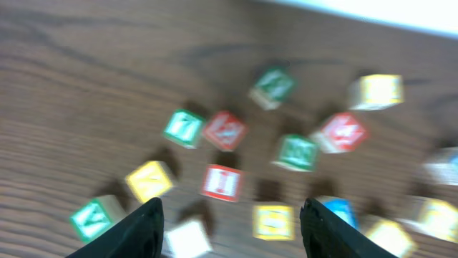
1. If the cube at pixel (99, 215) is handed over to where the block at pixel (222, 186) sits, which way does it travel in the image, right or left?
(a) right (b) left
a
2. Going sideways from the left border of the picture to the block at pixel (222, 186), would the path cross the cube at pixel (99, 215)'s horizontal position?
(a) no (b) yes
b
